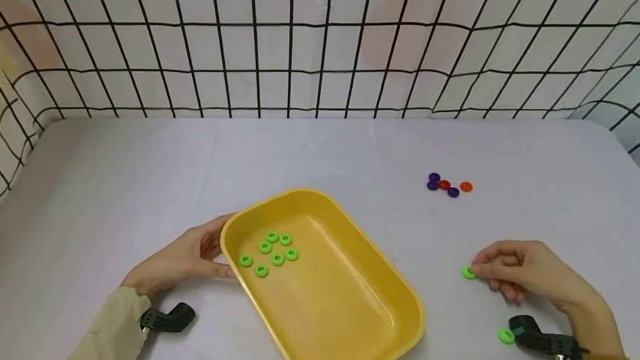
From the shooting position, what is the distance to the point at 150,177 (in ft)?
1.929

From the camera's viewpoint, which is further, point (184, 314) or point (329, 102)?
point (329, 102)

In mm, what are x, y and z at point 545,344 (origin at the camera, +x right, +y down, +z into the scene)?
(241, 197, 449)

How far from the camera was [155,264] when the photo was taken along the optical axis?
429mm

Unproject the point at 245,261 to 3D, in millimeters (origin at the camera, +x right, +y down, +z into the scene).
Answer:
(-98, 121, 496)

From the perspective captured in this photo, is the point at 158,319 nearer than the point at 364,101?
Yes

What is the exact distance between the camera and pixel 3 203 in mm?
517

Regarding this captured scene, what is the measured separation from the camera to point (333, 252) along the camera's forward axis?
51.5 centimetres

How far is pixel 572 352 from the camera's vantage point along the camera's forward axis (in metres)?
0.435

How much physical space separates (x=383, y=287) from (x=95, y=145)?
1.712ft

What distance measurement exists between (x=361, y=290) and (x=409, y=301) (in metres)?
0.057

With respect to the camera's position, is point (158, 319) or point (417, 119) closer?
point (158, 319)

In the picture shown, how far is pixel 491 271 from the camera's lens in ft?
1.659

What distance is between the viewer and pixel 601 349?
0.419m

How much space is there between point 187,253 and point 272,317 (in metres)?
0.135

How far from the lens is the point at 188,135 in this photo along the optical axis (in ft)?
2.117

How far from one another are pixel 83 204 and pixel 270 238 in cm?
29.6

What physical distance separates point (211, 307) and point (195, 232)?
104 mm

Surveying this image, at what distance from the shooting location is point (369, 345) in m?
0.446

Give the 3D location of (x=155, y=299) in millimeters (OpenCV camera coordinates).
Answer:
(-202, 163, 448)

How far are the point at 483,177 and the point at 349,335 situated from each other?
349mm
